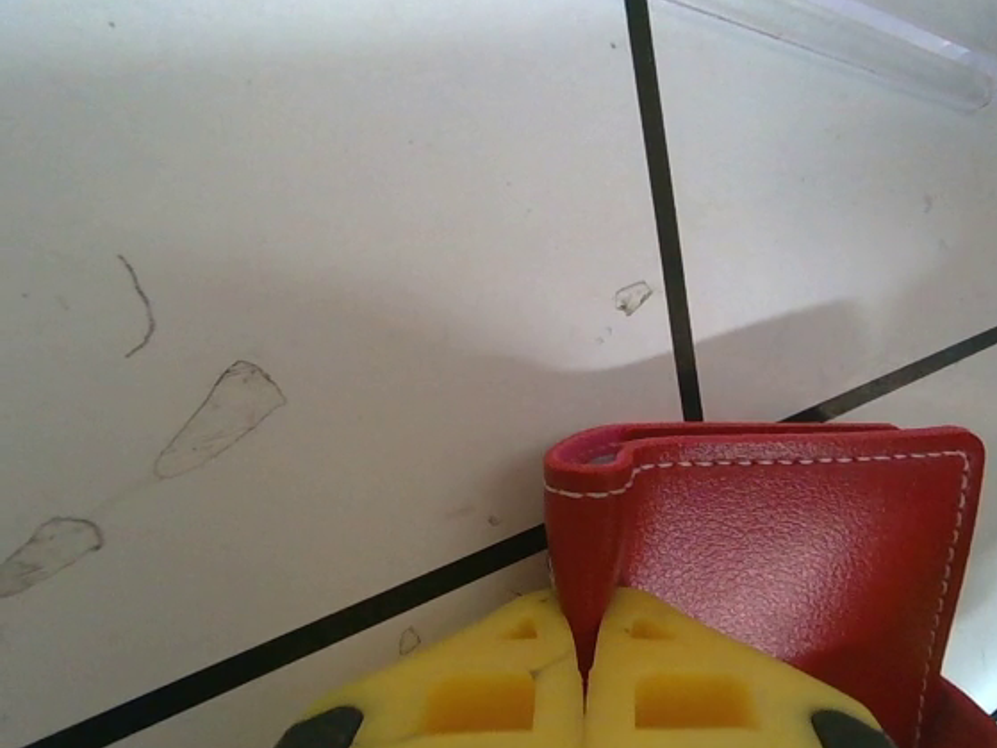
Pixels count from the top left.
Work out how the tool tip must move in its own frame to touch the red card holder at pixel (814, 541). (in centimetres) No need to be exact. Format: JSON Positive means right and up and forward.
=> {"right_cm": 4, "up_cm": 0, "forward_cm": 1}
